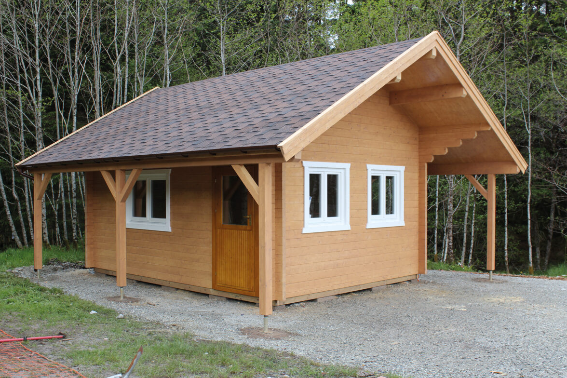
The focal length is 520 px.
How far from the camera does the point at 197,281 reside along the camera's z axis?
849cm

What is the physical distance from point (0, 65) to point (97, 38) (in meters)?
2.77

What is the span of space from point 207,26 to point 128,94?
5.15 meters

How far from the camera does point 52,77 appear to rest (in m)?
16.3

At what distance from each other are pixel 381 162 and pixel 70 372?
628 cm

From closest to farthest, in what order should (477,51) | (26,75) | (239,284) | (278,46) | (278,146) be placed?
1. (278,146)
2. (239,284)
3. (26,75)
4. (477,51)
5. (278,46)

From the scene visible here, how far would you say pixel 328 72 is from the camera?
8.15 m

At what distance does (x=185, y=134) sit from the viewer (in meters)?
7.61

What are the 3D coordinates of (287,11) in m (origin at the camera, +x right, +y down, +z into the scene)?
(0.16, -6.80, 19.75)

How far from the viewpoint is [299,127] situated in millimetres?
5920

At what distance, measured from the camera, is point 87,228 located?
11.0 metres

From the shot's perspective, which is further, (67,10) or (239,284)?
(67,10)

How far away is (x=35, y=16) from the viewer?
14054 mm

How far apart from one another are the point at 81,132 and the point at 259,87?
4.46m

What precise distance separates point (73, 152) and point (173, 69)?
982 centimetres

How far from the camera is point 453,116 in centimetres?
932

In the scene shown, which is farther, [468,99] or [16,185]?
[16,185]

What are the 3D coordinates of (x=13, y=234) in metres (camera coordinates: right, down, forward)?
(-7.75, 1.30, 14.79)

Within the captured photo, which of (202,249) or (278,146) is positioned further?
(202,249)

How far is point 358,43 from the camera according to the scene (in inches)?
705

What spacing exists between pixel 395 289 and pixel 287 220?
302 centimetres

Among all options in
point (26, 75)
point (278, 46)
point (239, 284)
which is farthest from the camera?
point (278, 46)

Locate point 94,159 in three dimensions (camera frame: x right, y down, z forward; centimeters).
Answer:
(-312, -48, 847)
